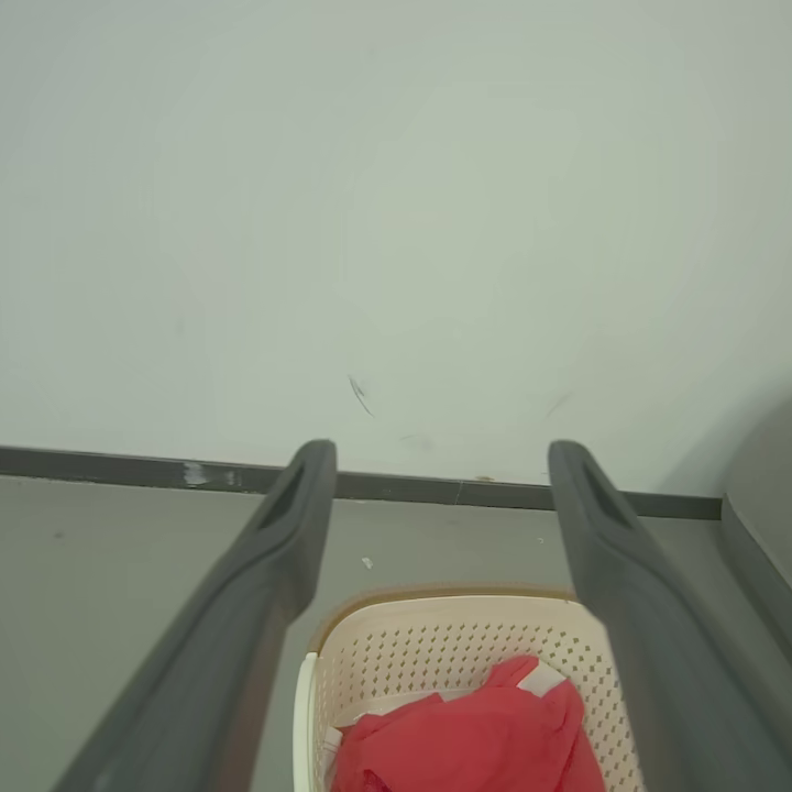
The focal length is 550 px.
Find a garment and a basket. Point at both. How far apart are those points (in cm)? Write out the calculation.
Garment: at (493, 740), depth ≈ 44.8 cm
Basket: at (415, 641), depth ≈ 48.2 cm
Difference in the image plane ≈ 9.5 cm
Depth difference = 48.2 − 44.8 = 3.4 cm
Total distance = √(difference in the image plane² + depth difference²) = √(9.5² + 3.4²) = 10.1 cm
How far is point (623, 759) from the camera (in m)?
0.451
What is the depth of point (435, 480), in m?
0.743
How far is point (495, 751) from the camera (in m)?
0.444
